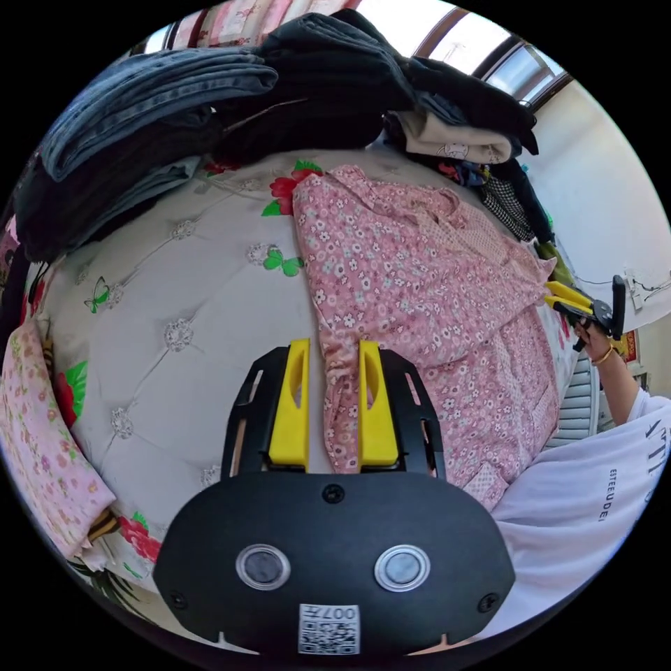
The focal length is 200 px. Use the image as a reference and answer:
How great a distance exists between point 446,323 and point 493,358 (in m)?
0.11

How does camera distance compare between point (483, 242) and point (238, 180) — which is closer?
point (238, 180)

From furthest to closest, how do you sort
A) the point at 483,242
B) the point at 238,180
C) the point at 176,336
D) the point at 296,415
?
the point at 483,242 > the point at 238,180 > the point at 176,336 > the point at 296,415

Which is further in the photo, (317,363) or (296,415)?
(317,363)

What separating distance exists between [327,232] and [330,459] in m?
0.24

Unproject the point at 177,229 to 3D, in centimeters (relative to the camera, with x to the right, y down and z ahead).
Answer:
(-21.5, -15.0, 18.6)

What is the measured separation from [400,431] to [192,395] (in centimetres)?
18.8

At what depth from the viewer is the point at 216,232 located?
200mm

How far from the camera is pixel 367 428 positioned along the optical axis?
2.82 inches

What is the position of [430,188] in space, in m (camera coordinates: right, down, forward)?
(0.218, -0.360, 0.350)

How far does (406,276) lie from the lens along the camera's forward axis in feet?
0.74

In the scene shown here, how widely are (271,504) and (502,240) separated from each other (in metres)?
0.63

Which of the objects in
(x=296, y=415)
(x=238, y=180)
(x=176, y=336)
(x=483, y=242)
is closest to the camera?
(x=296, y=415)

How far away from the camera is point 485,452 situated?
21.9cm

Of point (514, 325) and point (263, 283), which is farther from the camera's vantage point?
point (514, 325)

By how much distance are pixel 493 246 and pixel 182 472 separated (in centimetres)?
65.7

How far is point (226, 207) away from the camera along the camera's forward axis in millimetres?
211

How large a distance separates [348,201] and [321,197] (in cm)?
4.3

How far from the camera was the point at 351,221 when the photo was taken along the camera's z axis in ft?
0.75

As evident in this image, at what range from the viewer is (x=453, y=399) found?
0.686 feet

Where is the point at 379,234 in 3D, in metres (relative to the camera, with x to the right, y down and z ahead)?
(0.056, -0.144, 0.239)

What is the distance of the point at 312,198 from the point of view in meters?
0.20

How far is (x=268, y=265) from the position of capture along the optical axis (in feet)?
0.68
